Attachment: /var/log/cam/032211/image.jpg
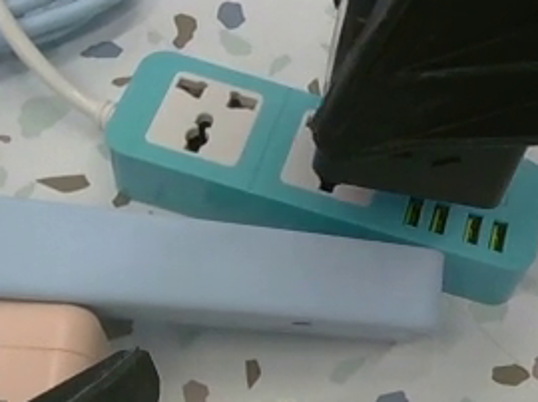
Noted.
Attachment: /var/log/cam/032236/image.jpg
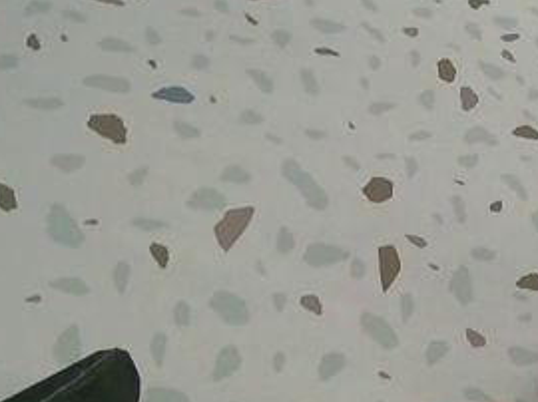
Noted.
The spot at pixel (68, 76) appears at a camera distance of 385 mm.
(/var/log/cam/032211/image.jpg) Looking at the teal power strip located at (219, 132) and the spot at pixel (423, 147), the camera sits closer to the spot at pixel (423, 147).
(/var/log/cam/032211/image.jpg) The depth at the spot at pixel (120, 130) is 284 mm.
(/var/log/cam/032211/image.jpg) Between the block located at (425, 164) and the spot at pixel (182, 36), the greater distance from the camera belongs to the spot at pixel (182, 36).
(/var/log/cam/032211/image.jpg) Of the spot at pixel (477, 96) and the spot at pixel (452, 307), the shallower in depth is the spot at pixel (477, 96).
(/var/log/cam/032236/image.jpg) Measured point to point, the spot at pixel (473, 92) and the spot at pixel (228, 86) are 148 mm apart.
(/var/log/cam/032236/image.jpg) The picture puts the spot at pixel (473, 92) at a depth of 453 mm.
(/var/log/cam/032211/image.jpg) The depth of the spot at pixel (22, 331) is 219 mm.
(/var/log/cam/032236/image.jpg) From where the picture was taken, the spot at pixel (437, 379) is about 331 mm away.
